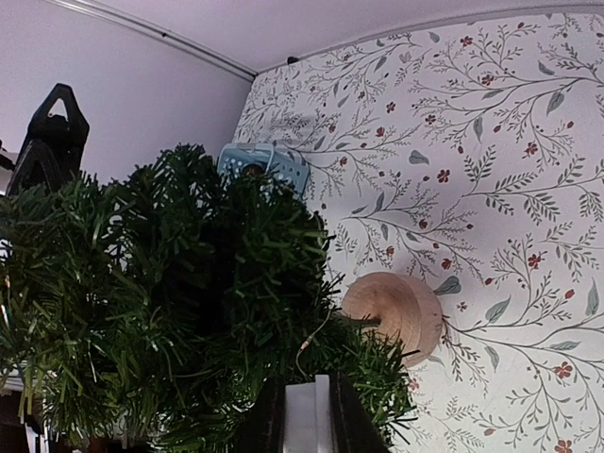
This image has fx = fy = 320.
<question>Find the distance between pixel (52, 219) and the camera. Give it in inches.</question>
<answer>4.6 inches</answer>
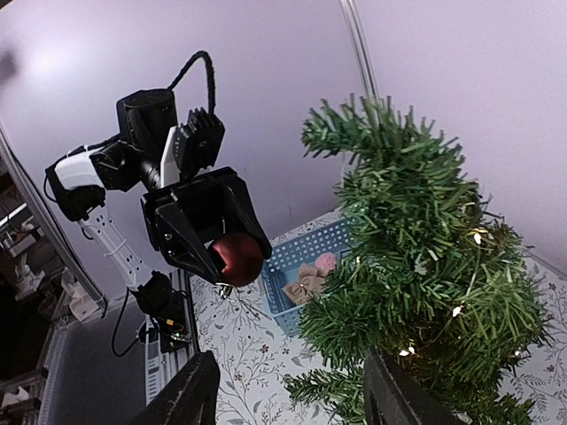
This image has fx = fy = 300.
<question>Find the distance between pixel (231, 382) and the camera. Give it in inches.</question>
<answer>19.7 inches</answer>
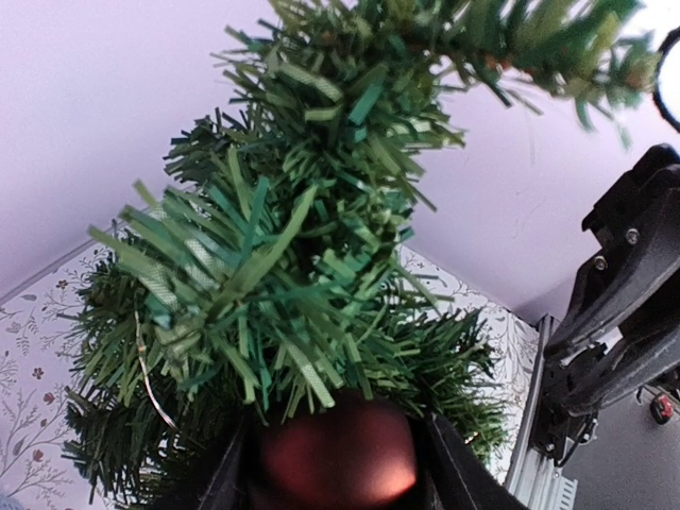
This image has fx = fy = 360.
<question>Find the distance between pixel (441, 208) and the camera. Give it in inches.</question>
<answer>26.6 inches</answer>
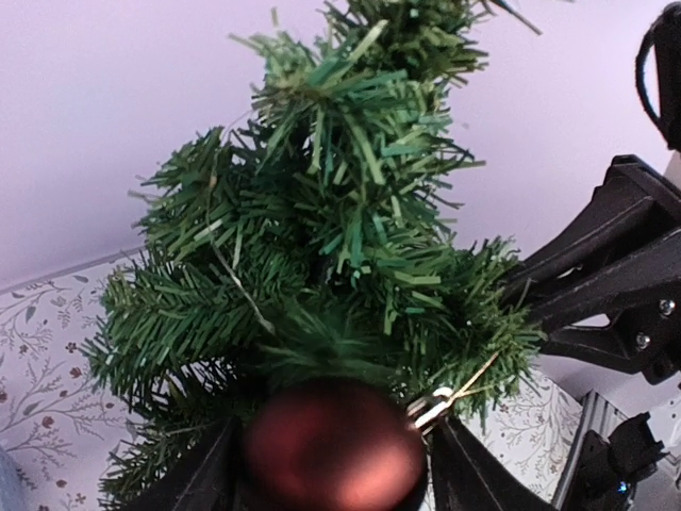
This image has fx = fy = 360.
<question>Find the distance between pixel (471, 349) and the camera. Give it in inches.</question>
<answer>4.2 inches</answer>
